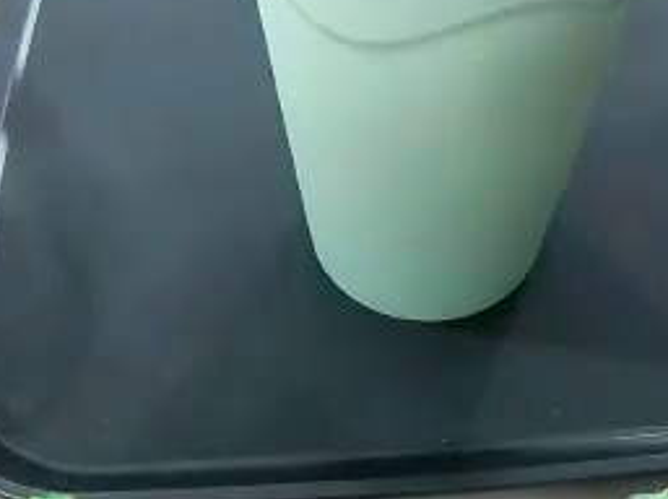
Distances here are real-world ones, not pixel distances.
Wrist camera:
How much distance lies between point (279,435) and point (6,406), point to point?
Answer:
As the crow flies, point (279,435) to point (6,406) is 8 cm.
Can you tell how far point (279,435) is from the camera?
Answer:
Point (279,435) appears at a camera distance of 23 cm.
Need the closer of point (170,27) and point (565,302) to the camera.
Answer:
Of point (170,27) and point (565,302), the lower depth value goes to point (565,302).
How far off is point (32,100) from point (170,27)?
Answer:
The 3D distance between point (170,27) and point (32,100) comes to 5 cm.
Please determine whether point (430,29) is closer to the camera than point (32,100).
Answer:
yes
Tell me which of point (562,61) and point (6,406) sits nearer to the lens.
Answer:
When point (562,61) and point (6,406) are compared by distance to the camera, the closer is point (562,61).
